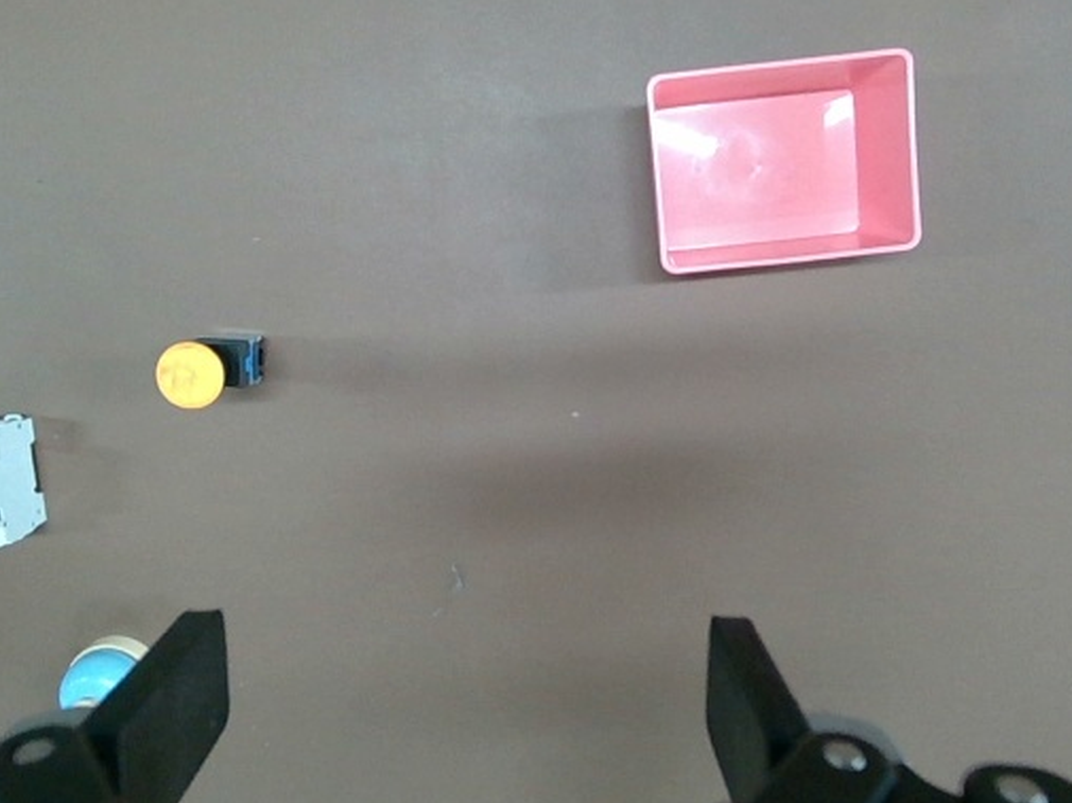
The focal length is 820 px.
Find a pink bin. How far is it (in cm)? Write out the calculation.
Location: (782, 160)
Edge pixels: (655, 174), (913, 149)
Span in pixels = sqrt((913 - 655)^2 + (174 - 149)^2) = 259 px
True span: about 14.8 cm
Distance = focal length * true span / span in pixels = 820 * 14.8 / 259 = 46.9 cm
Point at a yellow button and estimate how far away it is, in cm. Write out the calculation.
Location: (192, 377)
Edge pixels: (156, 376), (223, 376)
Span in pixels = 223 - 156 = 67 px
True span: about 3.8 cm
Distance = focal length * true span / span in pixels = 820 * 3.8 / 67 = 46.5 cm
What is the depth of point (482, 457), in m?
0.547
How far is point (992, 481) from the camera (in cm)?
54.2
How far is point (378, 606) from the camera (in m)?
0.563
